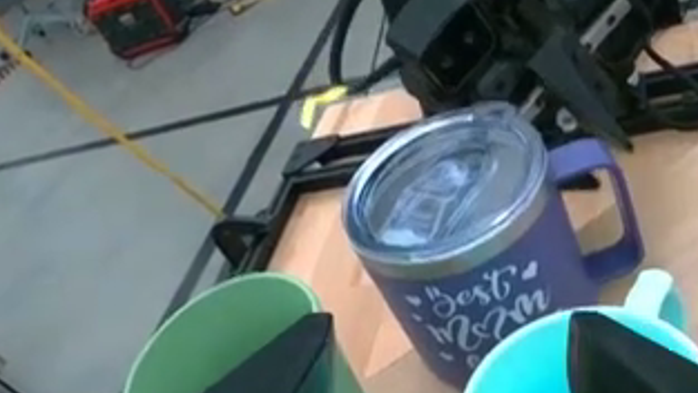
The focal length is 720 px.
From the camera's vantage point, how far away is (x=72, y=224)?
3262 mm

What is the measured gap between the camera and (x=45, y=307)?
9.228 ft

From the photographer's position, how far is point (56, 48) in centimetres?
559.8

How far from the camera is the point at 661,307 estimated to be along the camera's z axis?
267 mm

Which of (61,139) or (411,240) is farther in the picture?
(61,139)

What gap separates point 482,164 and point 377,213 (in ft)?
0.18

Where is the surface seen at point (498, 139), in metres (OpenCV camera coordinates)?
(0.071, -0.027, 0.339)

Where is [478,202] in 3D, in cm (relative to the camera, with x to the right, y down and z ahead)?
(5.6, 0.3, 31.1)

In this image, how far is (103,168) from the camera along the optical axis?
3.60 meters

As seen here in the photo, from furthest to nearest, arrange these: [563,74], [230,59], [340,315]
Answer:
[230,59]
[340,315]
[563,74]

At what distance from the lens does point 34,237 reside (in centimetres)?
333.1

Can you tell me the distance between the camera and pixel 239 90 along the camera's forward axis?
3.60 meters

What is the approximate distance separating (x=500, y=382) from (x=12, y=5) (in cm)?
629.5

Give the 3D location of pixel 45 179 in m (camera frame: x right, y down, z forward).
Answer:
(-1.564, -0.083, 3.827)

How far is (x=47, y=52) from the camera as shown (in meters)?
5.57

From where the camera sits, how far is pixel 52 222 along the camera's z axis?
132.90 inches

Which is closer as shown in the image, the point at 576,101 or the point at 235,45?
the point at 576,101

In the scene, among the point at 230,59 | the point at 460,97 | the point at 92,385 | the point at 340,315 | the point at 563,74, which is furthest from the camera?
the point at 230,59

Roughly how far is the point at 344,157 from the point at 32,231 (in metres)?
2.93

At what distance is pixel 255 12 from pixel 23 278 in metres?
2.08

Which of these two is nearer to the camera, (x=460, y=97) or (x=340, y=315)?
(x=460, y=97)

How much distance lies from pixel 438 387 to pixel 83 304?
2561mm
